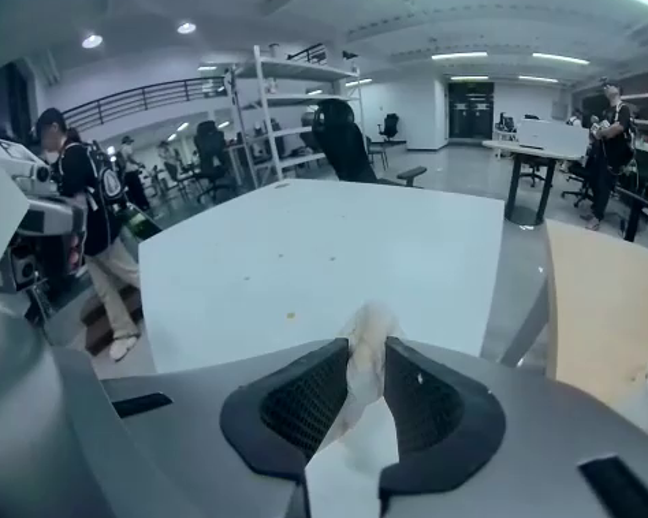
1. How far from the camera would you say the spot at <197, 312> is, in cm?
25.5 centimeters
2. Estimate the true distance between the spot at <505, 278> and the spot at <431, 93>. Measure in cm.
563.8 centimeters
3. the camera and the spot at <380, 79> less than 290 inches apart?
yes
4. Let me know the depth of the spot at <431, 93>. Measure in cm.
399.7 centimeters
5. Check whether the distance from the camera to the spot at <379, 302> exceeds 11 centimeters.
yes
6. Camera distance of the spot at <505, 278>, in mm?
1075 millimeters
